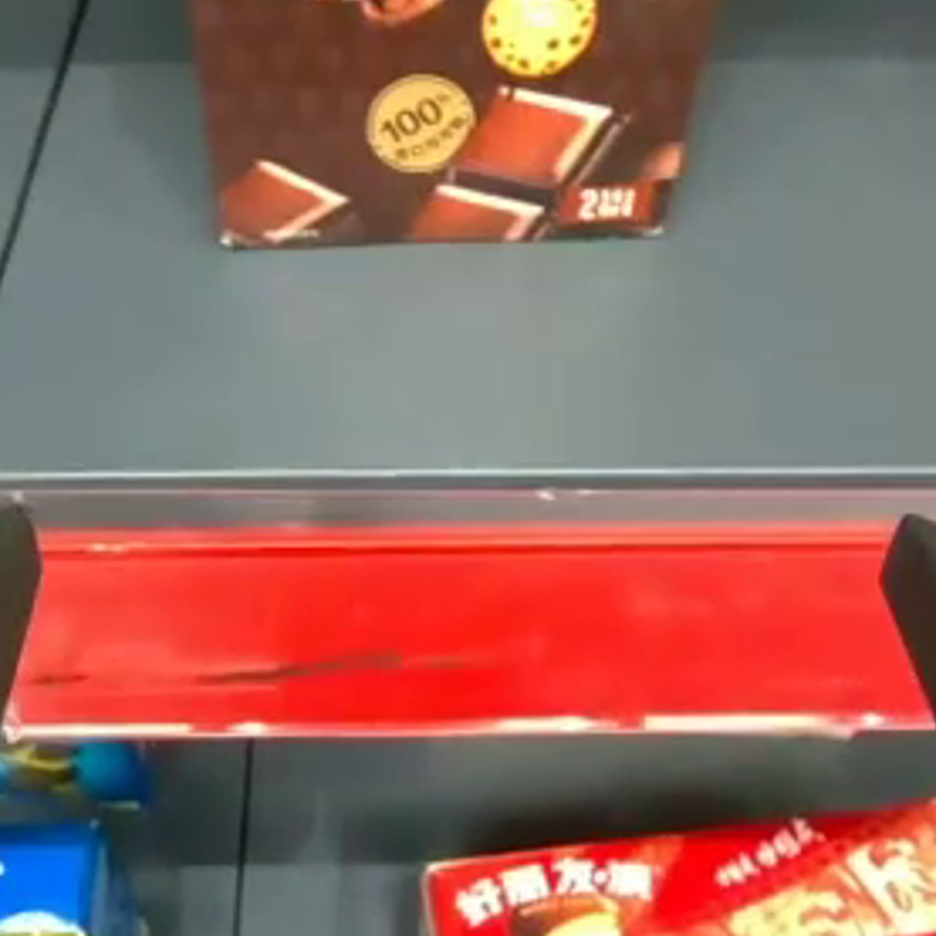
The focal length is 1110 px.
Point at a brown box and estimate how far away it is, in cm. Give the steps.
Location: (444, 106)
Opposite edges: (207, 109), (691, 109)
Span in pixels = 691 - 207 = 484 px
True span ≈ 8.6 cm
Depth = focal length · true span / span in pixels = 1110 · 8.6 / 484 = 19.7 cm
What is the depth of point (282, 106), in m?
0.195
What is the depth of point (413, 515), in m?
0.185
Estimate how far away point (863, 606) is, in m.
0.186
